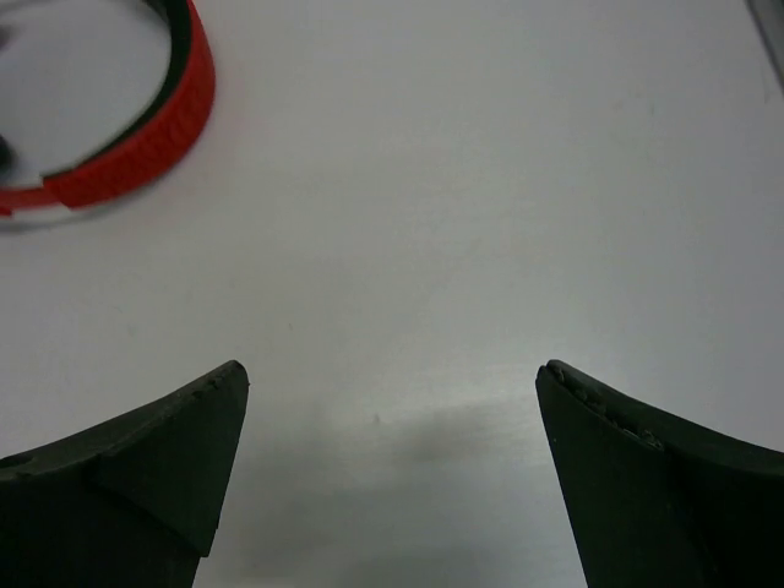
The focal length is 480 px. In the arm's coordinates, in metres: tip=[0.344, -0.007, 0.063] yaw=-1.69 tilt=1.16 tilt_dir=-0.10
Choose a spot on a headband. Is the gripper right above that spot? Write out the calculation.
Headband: pixel (147, 141)
Spot straight below the gripper: (404, 401)
Gap right in the picture ≈ -0.127 m
Gap up in the picture ≈ 0.129 m
Picture right, in the arm's axes = (cos(yaw), sin(yaw)) = (cos(-1.69), sin(-1.69)) = (-0.119, -0.993)
Picture up, in the arm's axes = (-sin(yaw), cos(yaw)) = (0.993, -0.119)
Move = gap right × picture right + gap up × picture up = -0.127 × (-0.119, -0.993) + 0.129 × (0.993, -0.119) = (0.143, 0.111) m
New position = tip + move = (0.344, -0.007) + (0.143, 0.111) = (0.487, 0.104) m
Distance to move = √(0.143² + 0.111²) = 0.181 m
Lined up (within 0.02 m)? 0.181 ≥ 0.02, so no
